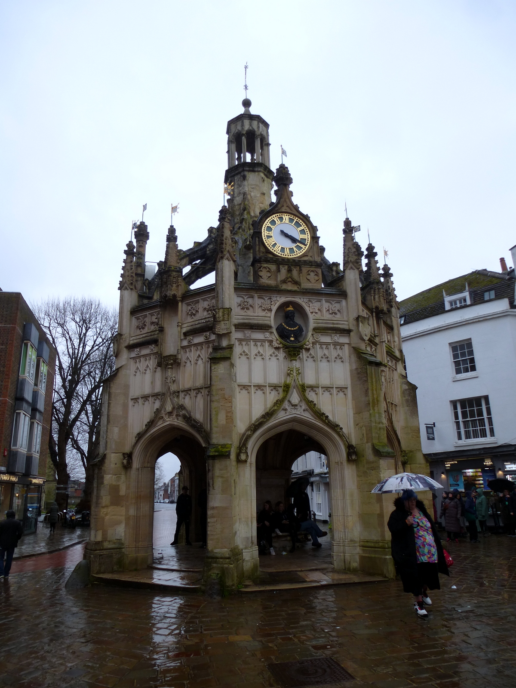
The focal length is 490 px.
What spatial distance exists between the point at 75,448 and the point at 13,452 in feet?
29.8

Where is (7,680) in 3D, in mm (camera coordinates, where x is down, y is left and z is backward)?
(3973, 2948, -5816)

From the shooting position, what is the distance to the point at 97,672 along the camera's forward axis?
599 centimetres

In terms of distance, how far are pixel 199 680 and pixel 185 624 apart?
2.52 meters

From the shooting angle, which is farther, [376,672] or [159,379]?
[159,379]

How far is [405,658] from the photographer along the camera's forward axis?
6.12 m

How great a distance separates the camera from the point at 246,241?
59.3ft

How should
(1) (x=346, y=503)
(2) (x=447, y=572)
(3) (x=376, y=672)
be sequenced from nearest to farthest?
(3) (x=376, y=672), (2) (x=447, y=572), (1) (x=346, y=503)

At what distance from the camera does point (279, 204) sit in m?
14.9

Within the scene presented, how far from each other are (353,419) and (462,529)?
10.1 m

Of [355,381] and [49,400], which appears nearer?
[355,381]

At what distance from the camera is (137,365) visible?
14.4 meters

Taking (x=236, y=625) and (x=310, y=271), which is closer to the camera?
(x=236, y=625)

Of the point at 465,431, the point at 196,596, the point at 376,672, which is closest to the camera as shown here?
the point at 376,672

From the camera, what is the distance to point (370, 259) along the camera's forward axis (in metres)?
16.2

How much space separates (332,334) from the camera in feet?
44.8

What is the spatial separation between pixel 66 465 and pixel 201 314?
83.1 ft

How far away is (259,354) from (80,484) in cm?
6701

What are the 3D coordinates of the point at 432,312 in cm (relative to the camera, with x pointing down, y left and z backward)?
(-186, -1044, -2947)

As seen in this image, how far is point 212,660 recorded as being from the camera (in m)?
6.26

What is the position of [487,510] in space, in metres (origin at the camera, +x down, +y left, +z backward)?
(6.79, -9.34, -20.09)

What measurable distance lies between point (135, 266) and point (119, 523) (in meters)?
7.57

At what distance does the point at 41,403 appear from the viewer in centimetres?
3125
